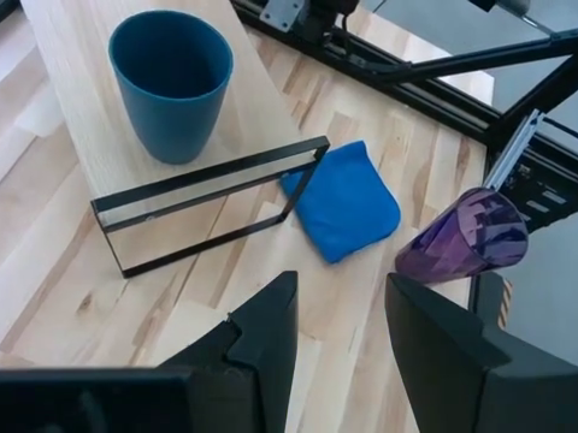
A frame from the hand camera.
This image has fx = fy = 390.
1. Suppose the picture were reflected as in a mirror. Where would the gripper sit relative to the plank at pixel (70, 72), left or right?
left
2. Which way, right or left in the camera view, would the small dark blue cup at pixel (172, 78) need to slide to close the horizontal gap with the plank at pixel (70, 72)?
left
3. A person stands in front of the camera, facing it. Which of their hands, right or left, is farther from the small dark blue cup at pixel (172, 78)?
left
